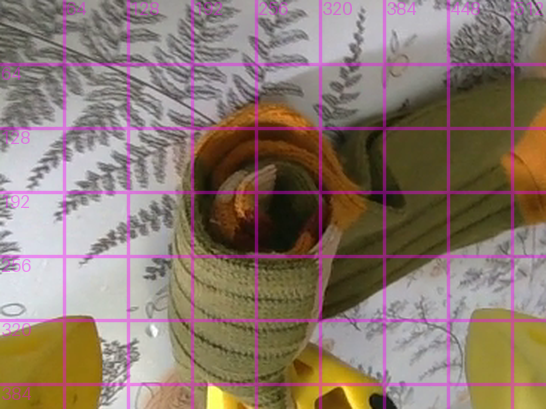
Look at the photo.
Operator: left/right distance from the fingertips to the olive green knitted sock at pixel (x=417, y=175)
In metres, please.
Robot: right by 0.048 m
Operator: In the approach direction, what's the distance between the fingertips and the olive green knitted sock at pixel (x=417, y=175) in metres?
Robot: 0.104 m
